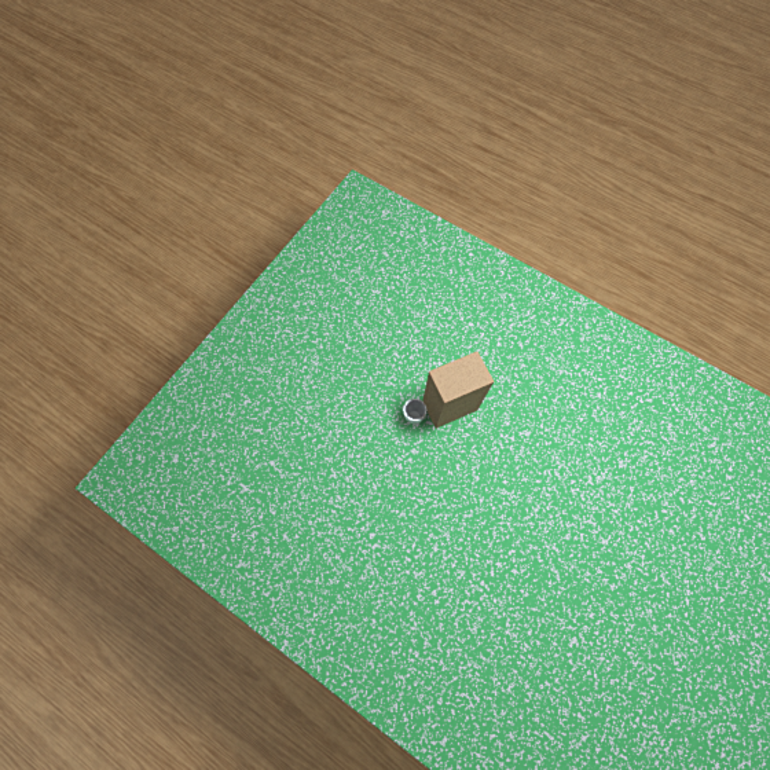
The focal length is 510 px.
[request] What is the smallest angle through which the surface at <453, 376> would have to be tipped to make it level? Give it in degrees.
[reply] Roughly 0 deg.
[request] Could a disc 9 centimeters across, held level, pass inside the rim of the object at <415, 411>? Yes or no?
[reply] No.
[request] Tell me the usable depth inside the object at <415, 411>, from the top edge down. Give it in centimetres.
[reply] Roughly 6 centimeters.
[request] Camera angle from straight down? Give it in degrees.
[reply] Roughly 20 deg.
